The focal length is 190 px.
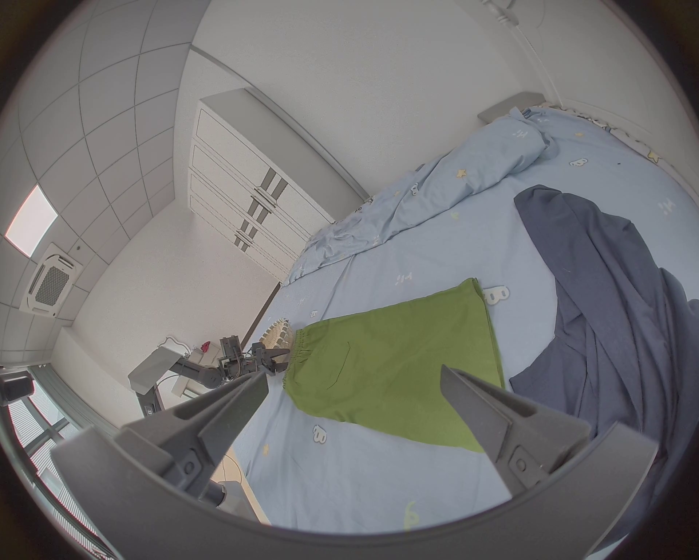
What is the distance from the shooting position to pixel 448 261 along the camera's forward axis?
1.272 feet

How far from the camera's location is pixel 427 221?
0.553 m

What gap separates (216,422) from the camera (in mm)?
45

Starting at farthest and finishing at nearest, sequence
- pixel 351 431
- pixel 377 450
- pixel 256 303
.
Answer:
pixel 256 303 → pixel 351 431 → pixel 377 450

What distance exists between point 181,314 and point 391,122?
157.00 inches

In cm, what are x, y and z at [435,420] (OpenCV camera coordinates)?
(10.7, 17.0, 18.7)

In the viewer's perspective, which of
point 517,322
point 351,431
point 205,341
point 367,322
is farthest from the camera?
point 205,341

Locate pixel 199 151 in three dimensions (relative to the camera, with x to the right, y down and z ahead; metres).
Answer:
(-1.357, -1.179, 1.223)

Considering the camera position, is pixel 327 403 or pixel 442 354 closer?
pixel 442 354

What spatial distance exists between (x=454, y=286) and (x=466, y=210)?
0.249 meters

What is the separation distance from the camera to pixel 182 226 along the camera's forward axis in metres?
2.820

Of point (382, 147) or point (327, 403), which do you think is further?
point (382, 147)

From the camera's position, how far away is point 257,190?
1439 mm

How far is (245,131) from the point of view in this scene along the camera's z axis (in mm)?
1065

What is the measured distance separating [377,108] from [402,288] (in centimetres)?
143.5

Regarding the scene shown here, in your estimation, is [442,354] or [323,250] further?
[323,250]

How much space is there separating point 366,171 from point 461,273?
5.023ft

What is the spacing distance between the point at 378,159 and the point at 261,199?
1063 mm

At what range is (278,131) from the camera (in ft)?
4.166

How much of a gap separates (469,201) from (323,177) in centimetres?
134.3

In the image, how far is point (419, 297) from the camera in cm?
38.9

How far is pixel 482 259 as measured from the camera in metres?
0.320

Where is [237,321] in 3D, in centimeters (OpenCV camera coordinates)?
(-210.2, 76.0, 322.8)
